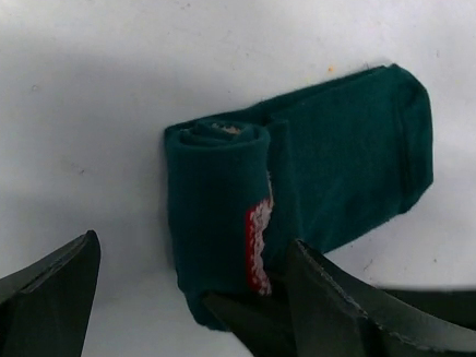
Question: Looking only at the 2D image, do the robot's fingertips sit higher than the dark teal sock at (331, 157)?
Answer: No.

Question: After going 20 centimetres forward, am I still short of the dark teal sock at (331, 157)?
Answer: No.

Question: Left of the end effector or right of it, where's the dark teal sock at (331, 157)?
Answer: right

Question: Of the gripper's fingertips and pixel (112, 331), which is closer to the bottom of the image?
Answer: Pixel (112, 331).

